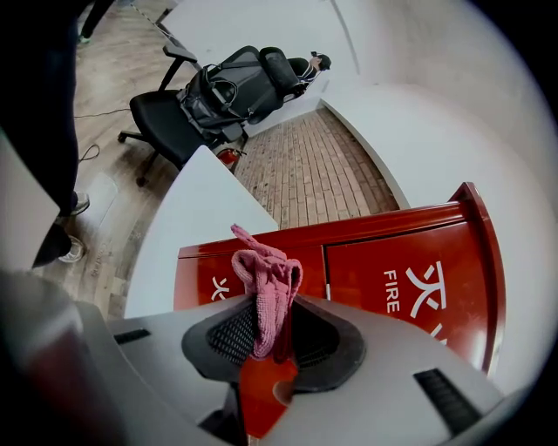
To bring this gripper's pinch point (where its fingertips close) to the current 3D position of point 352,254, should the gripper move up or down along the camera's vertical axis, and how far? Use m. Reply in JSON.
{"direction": "up", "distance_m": 0.028}

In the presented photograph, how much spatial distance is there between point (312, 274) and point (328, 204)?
2.357 feet

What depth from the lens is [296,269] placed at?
109mm

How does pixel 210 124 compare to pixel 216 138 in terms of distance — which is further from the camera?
pixel 216 138

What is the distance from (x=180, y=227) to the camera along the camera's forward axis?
0.288 metres

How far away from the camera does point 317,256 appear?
0.134m

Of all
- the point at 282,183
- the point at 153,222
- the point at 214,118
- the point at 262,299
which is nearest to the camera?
the point at 262,299

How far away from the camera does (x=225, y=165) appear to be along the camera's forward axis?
114.1cm

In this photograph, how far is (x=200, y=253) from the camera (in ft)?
0.707

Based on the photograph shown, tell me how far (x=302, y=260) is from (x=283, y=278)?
4.3cm

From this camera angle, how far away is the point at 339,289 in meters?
0.114

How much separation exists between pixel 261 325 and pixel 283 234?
102mm

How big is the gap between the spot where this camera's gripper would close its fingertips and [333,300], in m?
0.065

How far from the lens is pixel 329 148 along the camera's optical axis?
99.7 cm

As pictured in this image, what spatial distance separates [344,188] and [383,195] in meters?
0.233

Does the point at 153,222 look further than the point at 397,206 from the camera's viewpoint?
No

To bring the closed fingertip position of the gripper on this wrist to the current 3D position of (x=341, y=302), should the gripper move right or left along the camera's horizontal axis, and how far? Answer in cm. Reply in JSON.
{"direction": "right", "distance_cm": 7.0}

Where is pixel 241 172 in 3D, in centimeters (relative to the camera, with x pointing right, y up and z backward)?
(-39.0, 67.5, -145.8)

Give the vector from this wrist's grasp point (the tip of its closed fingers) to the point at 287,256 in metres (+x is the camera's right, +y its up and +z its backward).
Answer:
(0.021, 0.022, -0.042)

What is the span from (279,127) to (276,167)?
3.544 feet

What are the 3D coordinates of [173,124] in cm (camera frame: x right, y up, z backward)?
(-60.2, 62.3, -53.9)

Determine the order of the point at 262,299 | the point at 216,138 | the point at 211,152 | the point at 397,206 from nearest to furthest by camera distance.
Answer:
the point at 262,299 → the point at 211,152 → the point at 397,206 → the point at 216,138

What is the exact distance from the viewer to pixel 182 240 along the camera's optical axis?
288 mm

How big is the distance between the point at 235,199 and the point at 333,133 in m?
1.242

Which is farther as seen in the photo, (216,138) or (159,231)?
(216,138)

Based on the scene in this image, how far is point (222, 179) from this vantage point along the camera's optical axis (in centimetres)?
45.2

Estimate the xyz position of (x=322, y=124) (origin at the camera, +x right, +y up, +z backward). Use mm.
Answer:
(552, 1235, -1260)
